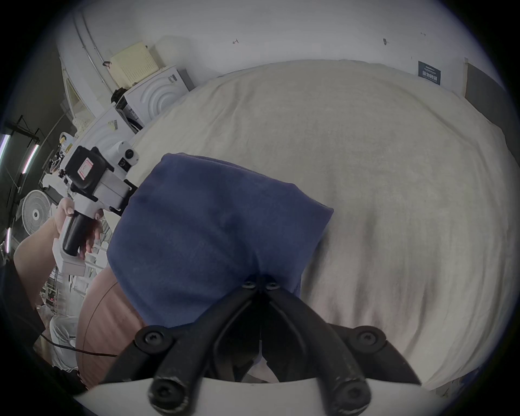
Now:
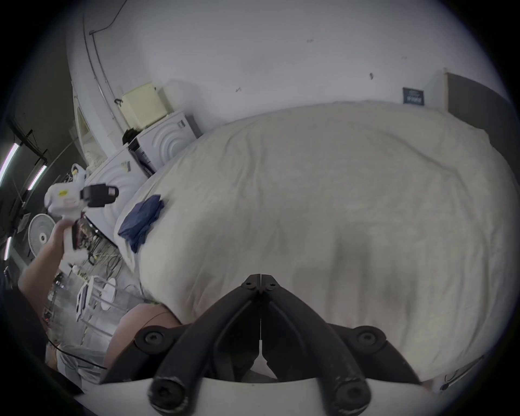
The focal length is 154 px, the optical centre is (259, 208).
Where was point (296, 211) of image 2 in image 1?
[276, 147]
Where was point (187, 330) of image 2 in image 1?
on the gripper
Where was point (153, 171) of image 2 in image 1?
[140, 127]
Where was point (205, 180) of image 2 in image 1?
[183, 125]
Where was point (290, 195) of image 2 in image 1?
[272, 130]
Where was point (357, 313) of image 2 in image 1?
[351, 300]
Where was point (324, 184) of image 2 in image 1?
[318, 120]
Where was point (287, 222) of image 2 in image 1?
[263, 159]
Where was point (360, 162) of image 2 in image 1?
[365, 105]
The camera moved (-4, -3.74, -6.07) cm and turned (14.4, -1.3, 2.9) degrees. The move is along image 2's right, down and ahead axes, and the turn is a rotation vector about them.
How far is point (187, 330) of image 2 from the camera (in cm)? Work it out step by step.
Same point in image 1: it moves with the camera, so can't triangulate
Depth ≈ 4.7 cm
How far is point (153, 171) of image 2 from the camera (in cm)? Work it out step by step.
Same point in image 1: (140, 127)
Lens distortion: too large to triangulate
Depth ≈ 107.2 cm
